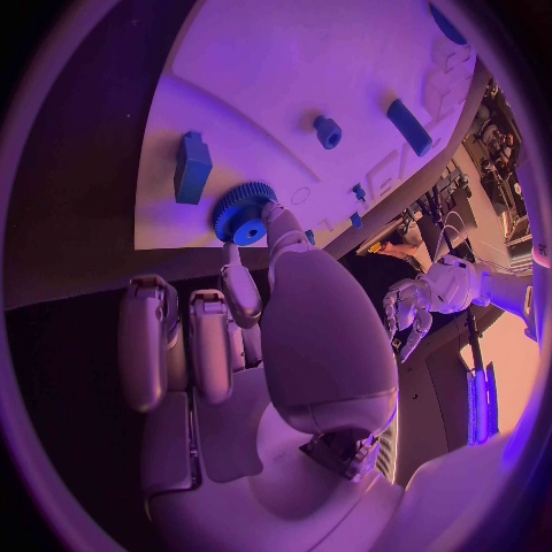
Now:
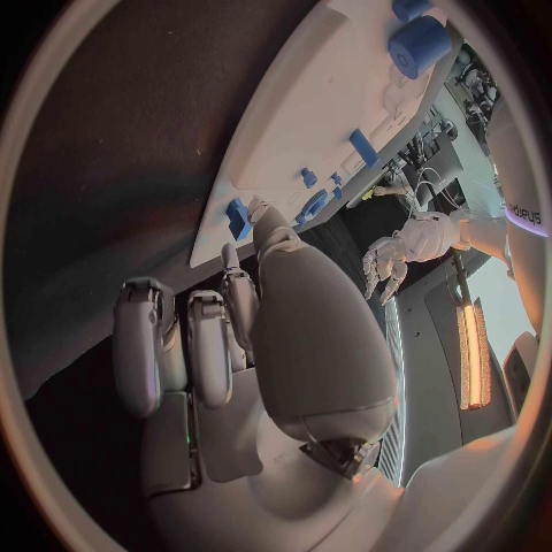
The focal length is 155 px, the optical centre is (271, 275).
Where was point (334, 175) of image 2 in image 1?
[356, 187]
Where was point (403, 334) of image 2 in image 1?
[399, 394]
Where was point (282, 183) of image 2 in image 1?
[280, 126]
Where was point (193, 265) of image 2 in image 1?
[142, 246]
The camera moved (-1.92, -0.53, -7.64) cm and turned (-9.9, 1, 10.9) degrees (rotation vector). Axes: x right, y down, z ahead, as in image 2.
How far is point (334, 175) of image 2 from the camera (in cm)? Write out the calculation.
Same point in image 1: (356, 187)
Lens distortion: too large to triangulate
Depth ≈ 23.9 cm
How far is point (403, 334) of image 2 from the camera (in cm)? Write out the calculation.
Same point in image 1: (399, 394)
Lens distortion: too large to triangulate
Depth ≈ 158.5 cm
